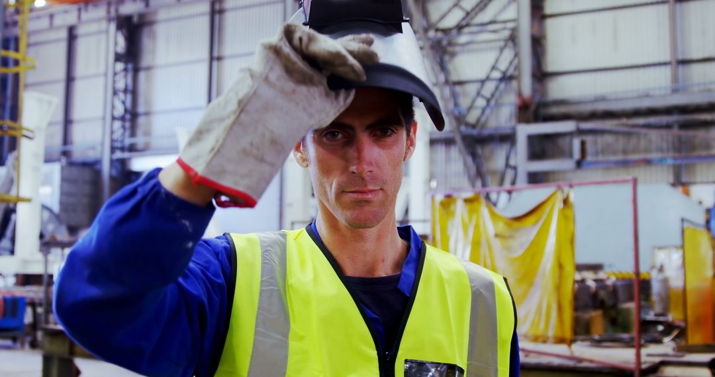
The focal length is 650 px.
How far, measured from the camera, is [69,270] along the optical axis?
1062 millimetres

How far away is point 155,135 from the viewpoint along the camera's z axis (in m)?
19.5

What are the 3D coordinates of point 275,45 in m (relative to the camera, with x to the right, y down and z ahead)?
(-0.13, -0.23, 1.05)

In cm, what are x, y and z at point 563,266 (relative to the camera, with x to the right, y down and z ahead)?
(195, 74, 614)

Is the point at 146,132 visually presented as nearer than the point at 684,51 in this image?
No

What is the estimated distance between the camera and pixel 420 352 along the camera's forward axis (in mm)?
1673

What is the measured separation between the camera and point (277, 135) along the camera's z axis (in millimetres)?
1070

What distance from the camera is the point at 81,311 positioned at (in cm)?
107

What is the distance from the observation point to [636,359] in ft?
17.8

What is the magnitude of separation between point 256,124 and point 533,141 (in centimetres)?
1483

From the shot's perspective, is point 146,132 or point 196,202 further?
point 146,132

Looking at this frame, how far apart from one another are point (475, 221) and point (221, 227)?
11243 millimetres

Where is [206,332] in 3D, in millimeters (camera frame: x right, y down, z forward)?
(-340, 324, 1458)

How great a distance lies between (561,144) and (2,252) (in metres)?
13.5

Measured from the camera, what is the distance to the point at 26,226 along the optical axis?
12.7m

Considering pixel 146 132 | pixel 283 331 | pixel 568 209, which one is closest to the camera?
pixel 283 331

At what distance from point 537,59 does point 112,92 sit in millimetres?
12229

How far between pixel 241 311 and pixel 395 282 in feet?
1.53

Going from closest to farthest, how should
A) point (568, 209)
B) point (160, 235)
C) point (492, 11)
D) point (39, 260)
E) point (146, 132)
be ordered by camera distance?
1. point (160, 235)
2. point (568, 209)
3. point (39, 260)
4. point (492, 11)
5. point (146, 132)

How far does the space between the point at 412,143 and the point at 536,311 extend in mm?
4781

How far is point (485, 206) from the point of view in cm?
699

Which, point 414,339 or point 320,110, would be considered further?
point 414,339

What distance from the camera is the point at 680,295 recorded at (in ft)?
30.5
